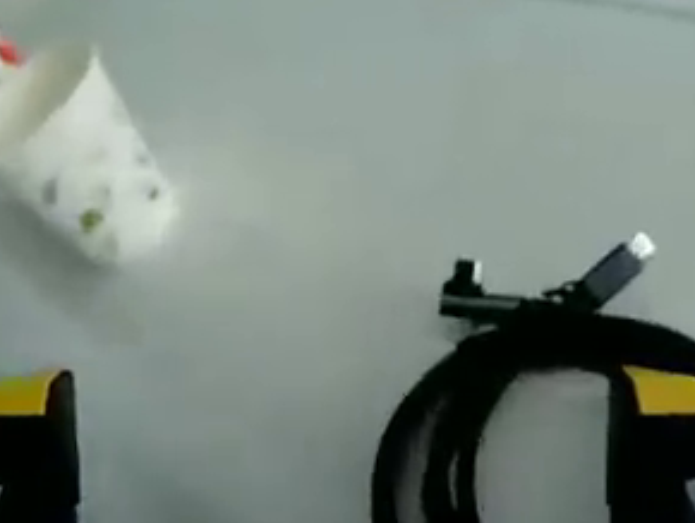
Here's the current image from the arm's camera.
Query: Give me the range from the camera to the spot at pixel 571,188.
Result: ~6.5 inches
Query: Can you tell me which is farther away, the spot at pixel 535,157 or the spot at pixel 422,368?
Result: The spot at pixel 535,157
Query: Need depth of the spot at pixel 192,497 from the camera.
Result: ~5.8 inches
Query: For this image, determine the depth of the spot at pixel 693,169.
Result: ~6.0 inches
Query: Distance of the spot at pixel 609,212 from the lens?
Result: ~6.1 inches
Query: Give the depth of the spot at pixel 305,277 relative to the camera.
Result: ~7.0 inches
